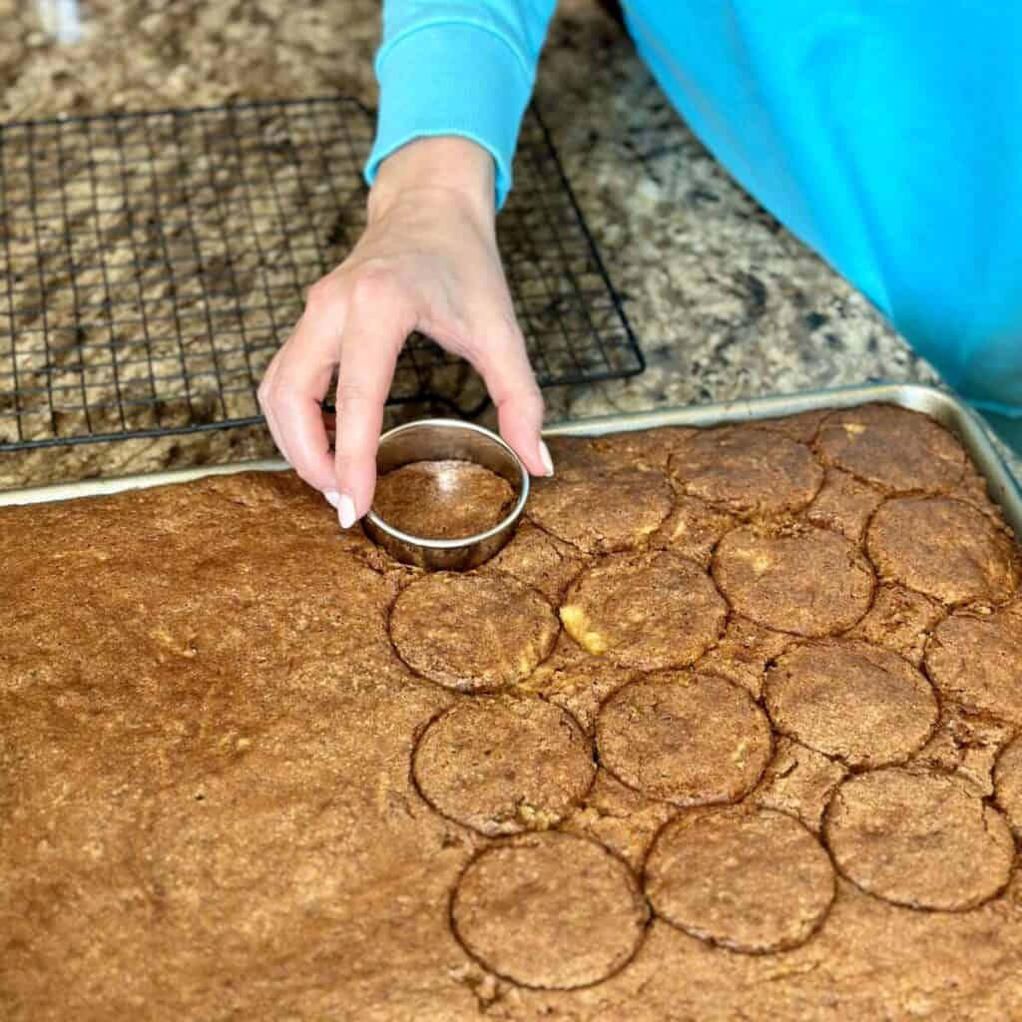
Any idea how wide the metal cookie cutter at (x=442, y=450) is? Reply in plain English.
The estimated width of the metal cookie cutter at (x=442, y=450) is 62 millimetres.
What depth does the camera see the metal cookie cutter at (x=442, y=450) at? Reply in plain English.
The metal cookie cutter at (x=442, y=450) sits 778 millimetres from the camera.
